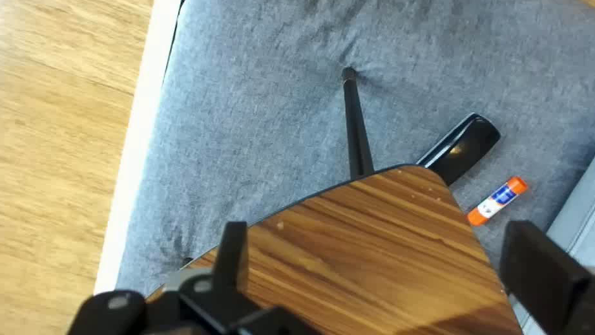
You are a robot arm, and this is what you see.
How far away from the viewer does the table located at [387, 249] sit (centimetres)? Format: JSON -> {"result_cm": 28.9}
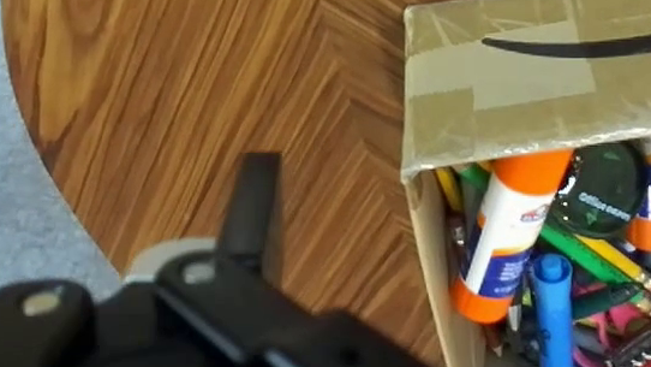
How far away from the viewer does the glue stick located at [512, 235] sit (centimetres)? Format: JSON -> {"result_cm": 35.9}
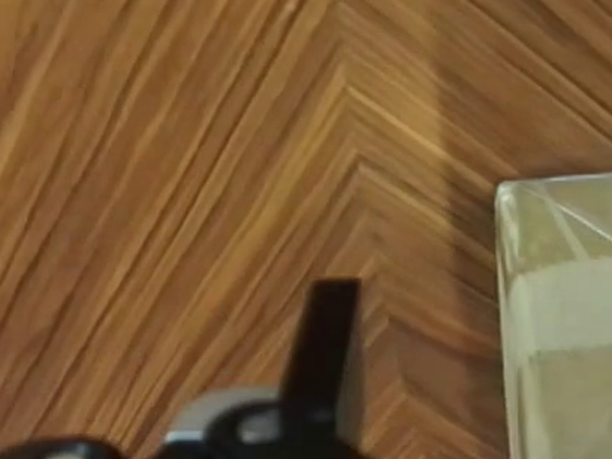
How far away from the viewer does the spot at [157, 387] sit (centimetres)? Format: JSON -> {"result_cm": 36.1}
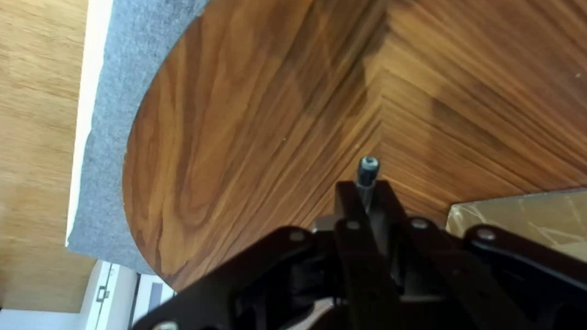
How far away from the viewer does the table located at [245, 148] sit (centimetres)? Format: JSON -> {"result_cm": 19.0}
